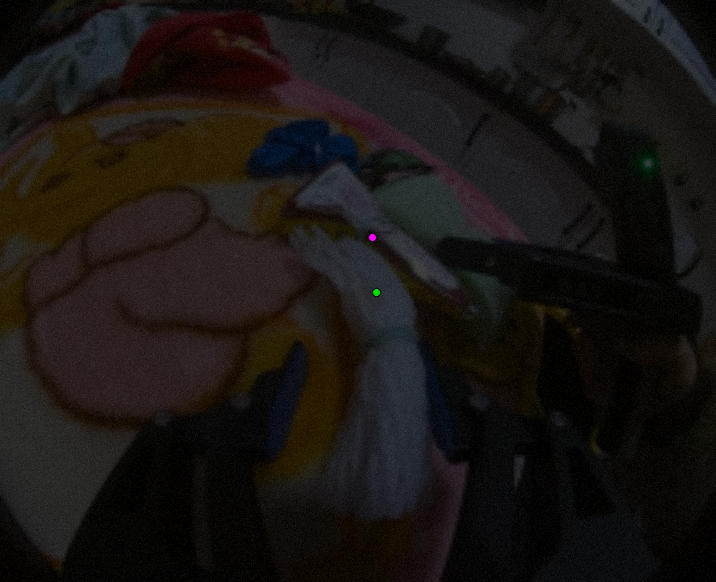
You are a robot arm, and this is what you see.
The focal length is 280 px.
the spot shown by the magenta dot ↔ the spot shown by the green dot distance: 4.1 cm
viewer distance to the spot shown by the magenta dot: 13.9 cm
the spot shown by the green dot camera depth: 10.9 cm
